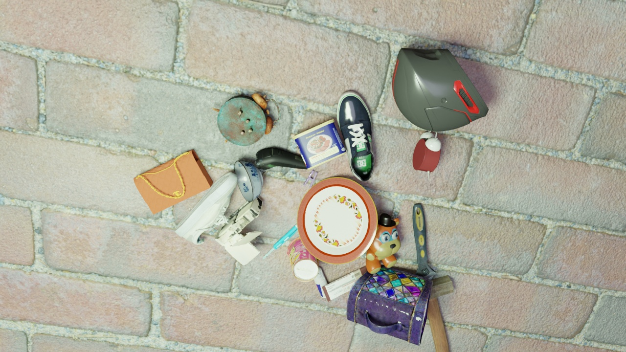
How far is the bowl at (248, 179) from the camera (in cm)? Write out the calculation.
Edge pixels: (241, 161), (250, 202)
True size ≈ 10.9 cm
Size in pixels = √((250 − 241)² + (202 − 161)²) = 42 px
Focal length ≈ 450 px
Distance = focal length × true size ÷ size in pixels = 450 × 10.9 ÷ 42 = 116.8 cm
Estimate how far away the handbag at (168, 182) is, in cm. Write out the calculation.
Edge pixels: (141, 197), (204, 167)
True size ≈ 18.2 cm
Size in pixels = √((204 − 141)² + (197 − 167)²) = 70 px
Distance = focal length × true size ÷ size in pixels = 450 × 18.2 ÷ 70 = 117.0 cm
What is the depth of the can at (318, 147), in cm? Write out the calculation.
Edge pixels: (300, 153), (340, 135)
True size ≈ 11.1 cm
Size in pixels = √((340 − 300)² + (153 − 135)²) = 44 px
Distance = focal length × true size ÷ size in pixels = 450 × 11.1 ÷ 44 = 113.5 cm
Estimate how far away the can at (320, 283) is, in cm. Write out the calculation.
Edge pixels: (318, 266), (324, 297)
True size ≈ 9.3 cm
Size in pixels = √((324 − 318)² + (297 − 266)²) = 32 px
Distance = focal length × true size ÷ size in pixels = 450 × 9.3 ÷ 32 = 130.8 cm
